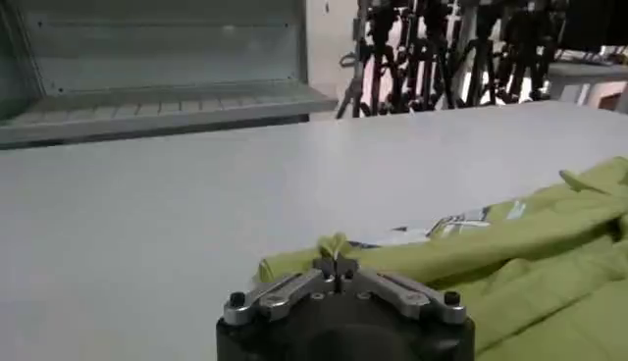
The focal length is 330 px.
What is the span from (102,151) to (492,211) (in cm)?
51.8

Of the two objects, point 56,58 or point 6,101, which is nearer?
point 6,101

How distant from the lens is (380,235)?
28.7 cm

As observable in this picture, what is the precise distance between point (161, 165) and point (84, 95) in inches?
34.12

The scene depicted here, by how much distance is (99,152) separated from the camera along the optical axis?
47.1 centimetres

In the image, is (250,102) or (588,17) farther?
(588,17)

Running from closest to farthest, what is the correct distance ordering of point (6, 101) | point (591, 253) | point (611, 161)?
point (591, 253) → point (611, 161) → point (6, 101)

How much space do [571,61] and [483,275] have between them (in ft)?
6.985

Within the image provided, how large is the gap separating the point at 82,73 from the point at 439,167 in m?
1.183

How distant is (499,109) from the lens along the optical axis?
0.741 m

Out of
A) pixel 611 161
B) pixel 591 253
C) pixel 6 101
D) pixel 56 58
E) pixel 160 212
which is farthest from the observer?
pixel 56 58

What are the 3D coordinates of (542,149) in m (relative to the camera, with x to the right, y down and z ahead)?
(0.357, -0.055, 0.505)

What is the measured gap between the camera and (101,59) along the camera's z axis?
1071 millimetres

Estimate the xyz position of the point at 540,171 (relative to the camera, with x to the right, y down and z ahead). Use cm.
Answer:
(30.2, -1.8, 43.1)

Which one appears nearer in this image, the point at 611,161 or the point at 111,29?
the point at 611,161

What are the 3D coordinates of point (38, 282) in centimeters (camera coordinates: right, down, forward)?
(-20.6, 7.3, 24.0)

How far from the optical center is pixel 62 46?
1022 mm

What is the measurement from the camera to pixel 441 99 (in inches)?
60.51

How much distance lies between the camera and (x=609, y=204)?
1.049 feet

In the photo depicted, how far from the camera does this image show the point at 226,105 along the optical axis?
0.975 metres

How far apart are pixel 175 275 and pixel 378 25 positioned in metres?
1.166

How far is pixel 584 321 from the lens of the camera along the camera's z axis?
212 millimetres

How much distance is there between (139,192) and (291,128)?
0.296 m
